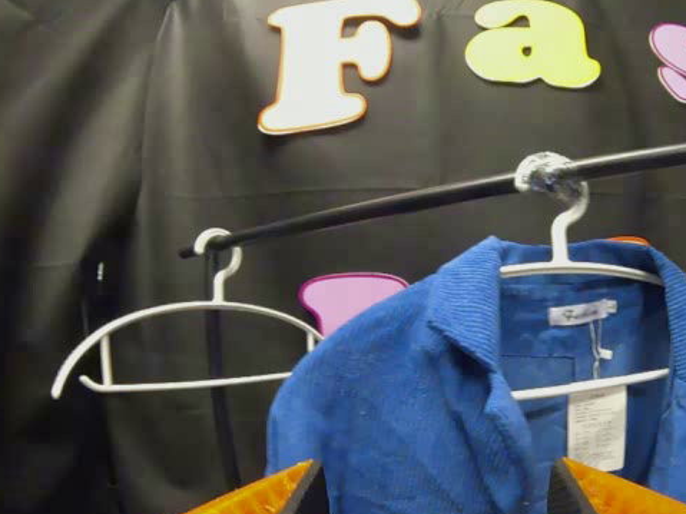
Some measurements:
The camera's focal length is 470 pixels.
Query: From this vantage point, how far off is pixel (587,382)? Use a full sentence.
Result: From the lens, pixel (587,382) is about 0.263 meters away.
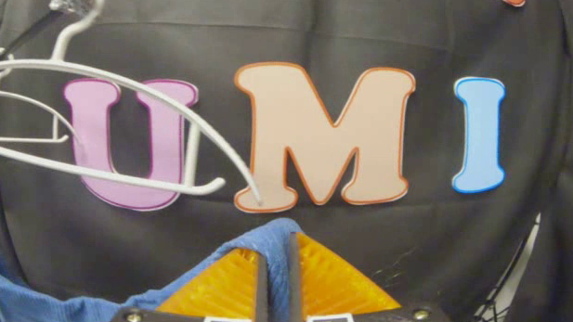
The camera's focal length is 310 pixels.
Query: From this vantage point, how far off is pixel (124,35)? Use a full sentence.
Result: From the lens, pixel (124,35) is about 0.475 meters away.
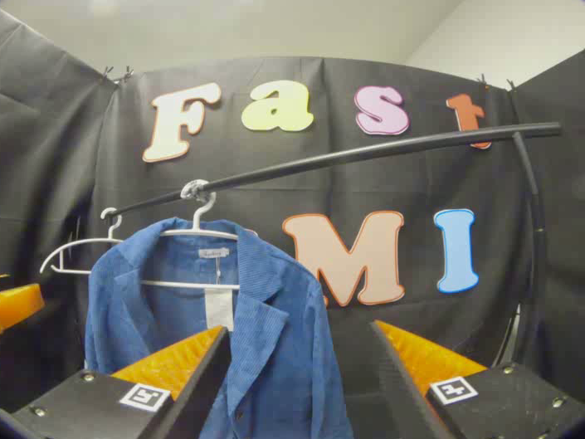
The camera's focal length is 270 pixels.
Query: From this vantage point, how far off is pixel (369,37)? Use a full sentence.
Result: From the lens, pixel (369,37) is about 1.557 meters away.
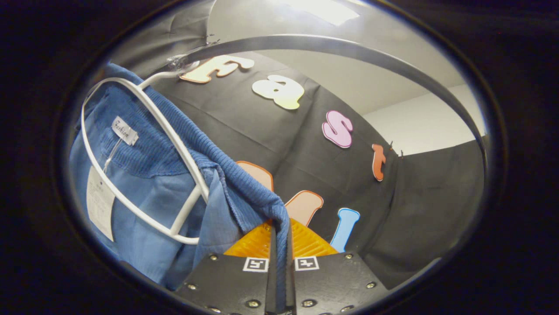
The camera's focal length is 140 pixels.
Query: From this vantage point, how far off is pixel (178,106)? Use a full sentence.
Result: From the lens, pixel (178,106) is about 0.357 meters away.
